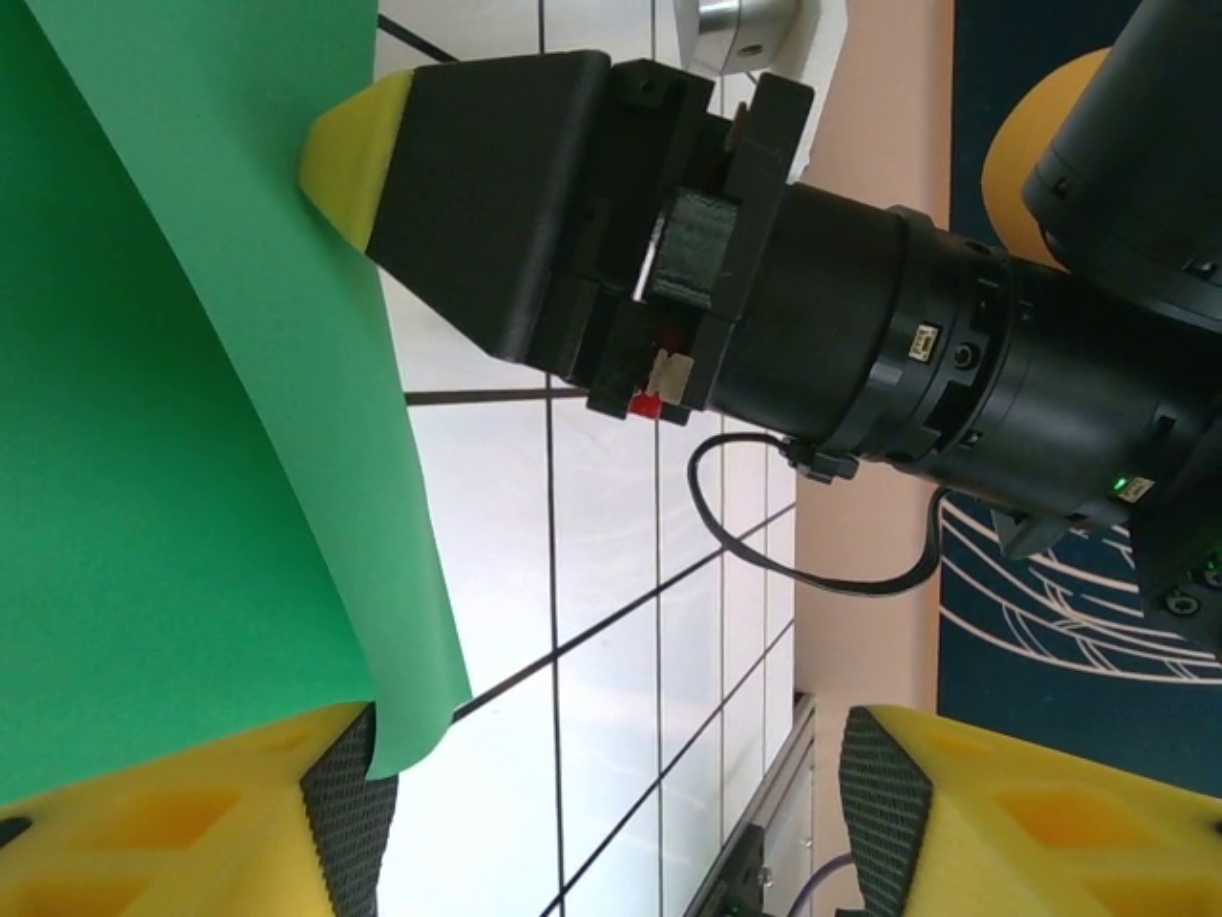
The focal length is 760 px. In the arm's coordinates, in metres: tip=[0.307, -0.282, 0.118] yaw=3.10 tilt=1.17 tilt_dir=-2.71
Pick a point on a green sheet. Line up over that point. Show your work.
Green sheet: pixel (218, 554)
Spot straight below the gripper: (96, 639)
Gap right in the picture ~ 0.024 m
Gap up in the picture ~ 0.013 m
Picture right, in the arm's axes = (cos(yaw), sin(yaw)) = (cos(3.10), sin(3.10)) = (-0.999, 0.042)
Picture up, in the arm's axes = (-sin(yaw), cos(yaw)) = (-0.042, -0.999)
Move = gap right * picture right + gap up * picture up = 0.024 * (-0.999, 0.042) + 0.013 * (-0.042, -0.999) = (-0.025, -0.012) m
Goal = tip + move = (0.307, -0.282) + (-0.025, -0.012) = (0.282, -0.294) m
Length of the move = sqrt((-0.025)**2 + (-0.012)**2) = 0.028 m
Lined up to begin with (within 0.02 m)? 0.028 >= 0.02, so no
